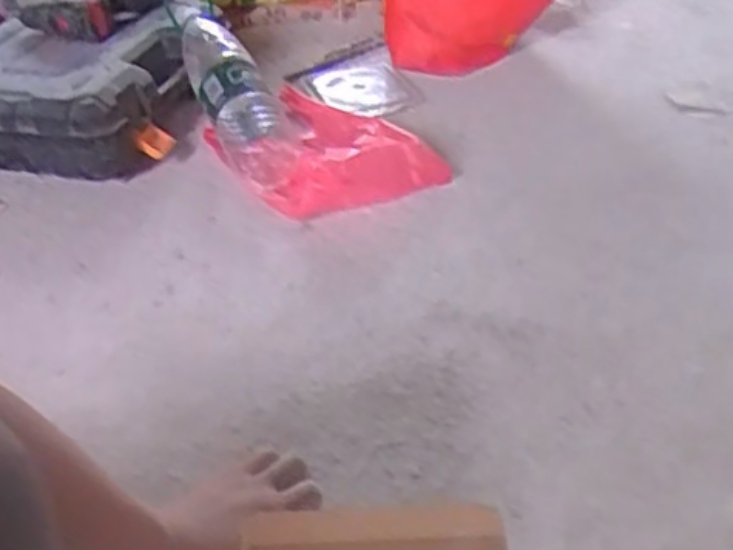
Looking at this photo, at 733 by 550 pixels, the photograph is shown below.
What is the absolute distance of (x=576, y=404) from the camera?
2.799 ft

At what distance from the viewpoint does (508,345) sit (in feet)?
3.00

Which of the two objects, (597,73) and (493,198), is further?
(597,73)

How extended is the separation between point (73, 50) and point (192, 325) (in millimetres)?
566

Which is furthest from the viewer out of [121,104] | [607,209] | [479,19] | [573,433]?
[479,19]

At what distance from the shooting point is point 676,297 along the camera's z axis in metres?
0.95

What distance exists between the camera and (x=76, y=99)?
1160mm

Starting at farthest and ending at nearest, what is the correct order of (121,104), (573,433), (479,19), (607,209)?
(479,19) → (121,104) → (607,209) → (573,433)

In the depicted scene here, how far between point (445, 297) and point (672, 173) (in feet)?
1.23

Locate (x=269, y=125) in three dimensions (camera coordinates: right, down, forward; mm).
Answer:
(-125, -191, 1174)

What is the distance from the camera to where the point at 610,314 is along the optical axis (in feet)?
3.07

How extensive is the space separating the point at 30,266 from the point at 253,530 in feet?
1.87

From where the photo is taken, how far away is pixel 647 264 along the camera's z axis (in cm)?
99.3

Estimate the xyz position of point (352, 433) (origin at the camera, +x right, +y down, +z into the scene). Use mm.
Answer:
(-13, 145, 840)

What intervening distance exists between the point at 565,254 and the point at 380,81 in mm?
514

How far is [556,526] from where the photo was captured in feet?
2.44

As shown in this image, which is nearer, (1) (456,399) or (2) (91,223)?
(1) (456,399)

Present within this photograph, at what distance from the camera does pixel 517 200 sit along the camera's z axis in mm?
1119

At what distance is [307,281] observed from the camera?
1016 millimetres

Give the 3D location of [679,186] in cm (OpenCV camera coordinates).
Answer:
(38.2, -10.8, 112.5)

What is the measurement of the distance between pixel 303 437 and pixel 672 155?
2.147 feet

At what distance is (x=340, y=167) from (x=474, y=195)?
6.93 inches

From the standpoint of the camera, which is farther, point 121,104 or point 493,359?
point 121,104
